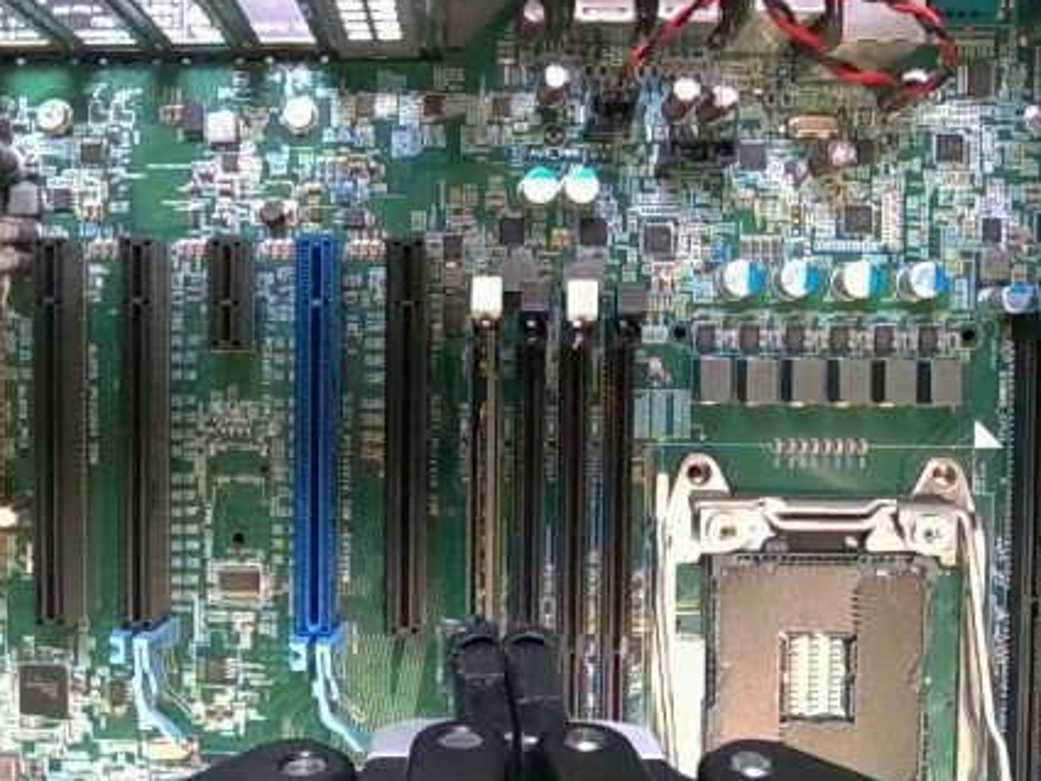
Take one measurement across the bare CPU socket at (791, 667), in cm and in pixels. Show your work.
Real span ≈ 4.8 cm
Endpoints: (710, 665), (918, 672)
Span in pixels = √((918 - 710)² + (672 - 665)²) = 208 px
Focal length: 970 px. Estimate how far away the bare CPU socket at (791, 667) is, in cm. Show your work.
Distance = focal length × real span / span in pixels = 970 × 4.8 / 208 = 22.4 cm
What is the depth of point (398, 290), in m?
0.217
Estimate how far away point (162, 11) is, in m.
0.202
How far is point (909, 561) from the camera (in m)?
0.219
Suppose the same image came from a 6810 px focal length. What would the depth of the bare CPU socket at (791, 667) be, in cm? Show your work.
Distance = focal length × real span / span in pixels = 6810 × 4.8 / 208 = 157.2 cm
